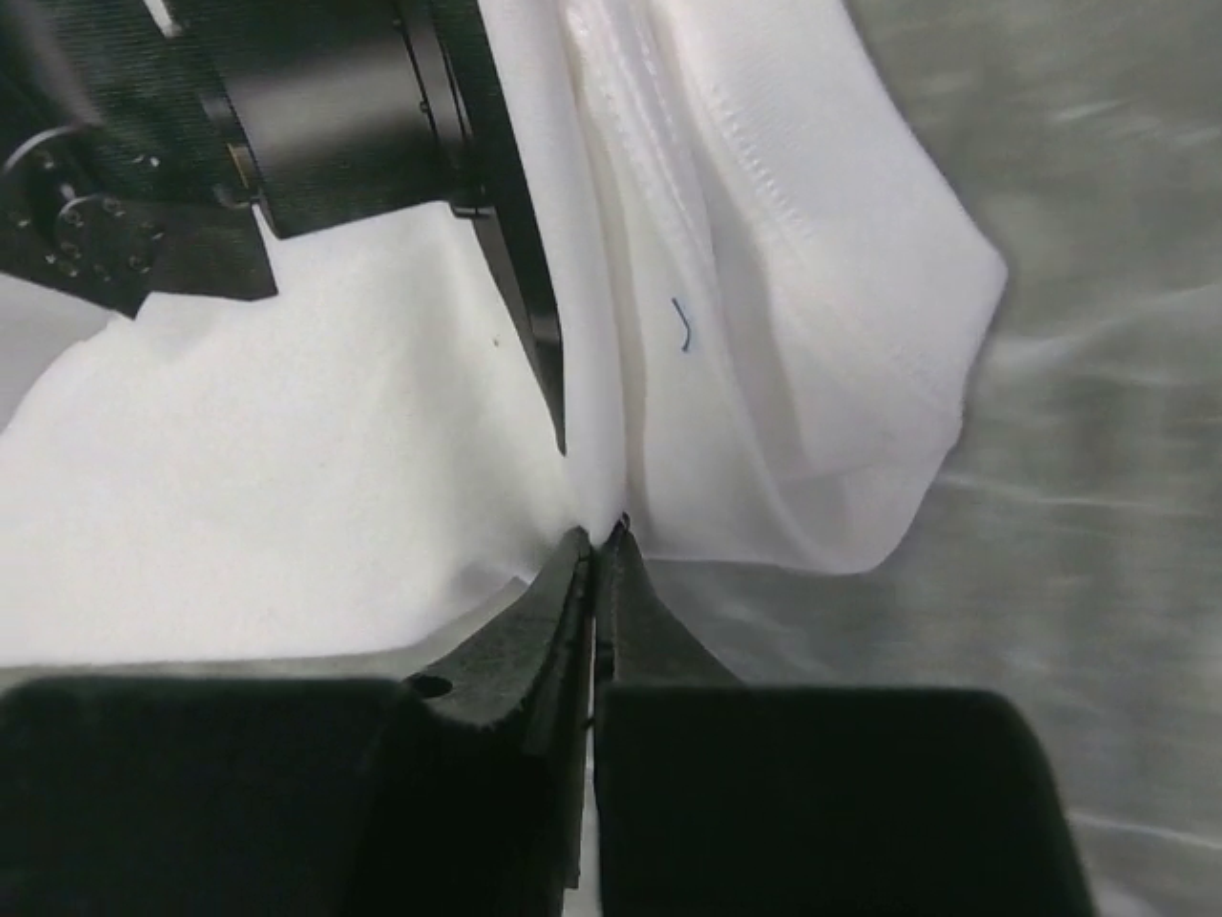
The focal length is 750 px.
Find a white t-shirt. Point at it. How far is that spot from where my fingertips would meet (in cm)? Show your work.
Where the fingertips would meet: at (599, 548), depth: about 14.9 cm
White t-shirt: at (316, 469), depth: about 14.5 cm
Ahead = object depth - fingertip depth = 14.5 - 14.9 = -0.4 cm
Right of the fingertips: about -5.5 cm
Down from the fingertips: about -1.6 cm
Distance = sqrt(ahead^2 + right^2 + down^2) = sqrt((-0.4)^2 + (-5.5)^2 + (-1.6)^2) = 5.7 cm
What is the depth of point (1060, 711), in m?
0.153
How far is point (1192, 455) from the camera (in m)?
0.125
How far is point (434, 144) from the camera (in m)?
0.107
